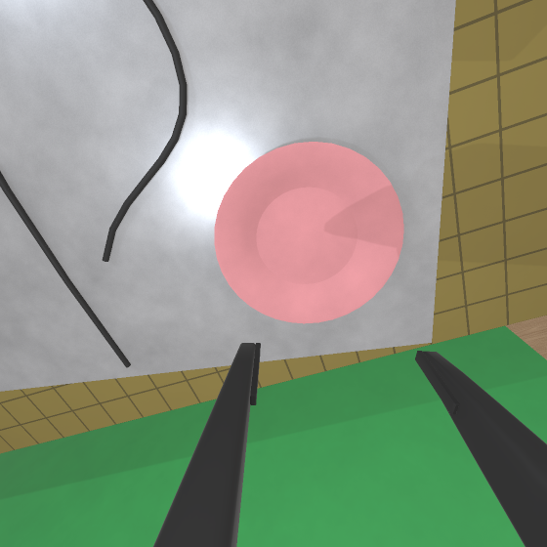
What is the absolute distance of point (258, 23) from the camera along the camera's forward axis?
21.6 cm

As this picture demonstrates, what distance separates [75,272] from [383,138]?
0.308m

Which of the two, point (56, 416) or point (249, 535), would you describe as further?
point (249, 535)

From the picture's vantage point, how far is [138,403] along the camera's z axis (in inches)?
14.54

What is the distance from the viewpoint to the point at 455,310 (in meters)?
0.310

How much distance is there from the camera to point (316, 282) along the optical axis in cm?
29.4

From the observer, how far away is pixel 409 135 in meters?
0.244

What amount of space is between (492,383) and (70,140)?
0.674m

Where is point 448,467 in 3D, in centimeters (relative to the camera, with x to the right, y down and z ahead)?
(24.8, 27.5, 42.9)

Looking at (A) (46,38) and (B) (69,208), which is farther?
(B) (69,208)

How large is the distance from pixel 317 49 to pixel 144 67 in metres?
0.130

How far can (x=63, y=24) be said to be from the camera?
8.58 inches

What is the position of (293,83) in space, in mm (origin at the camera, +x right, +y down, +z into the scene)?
(15, -145, 231)

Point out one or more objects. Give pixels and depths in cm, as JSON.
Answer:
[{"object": "plate", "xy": [309, 232], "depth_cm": 27.4}]

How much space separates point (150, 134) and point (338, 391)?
557mm

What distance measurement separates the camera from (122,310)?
31.5cm

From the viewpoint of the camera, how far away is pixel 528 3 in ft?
0.687

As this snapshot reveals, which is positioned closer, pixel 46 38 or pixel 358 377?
pixel 46 38
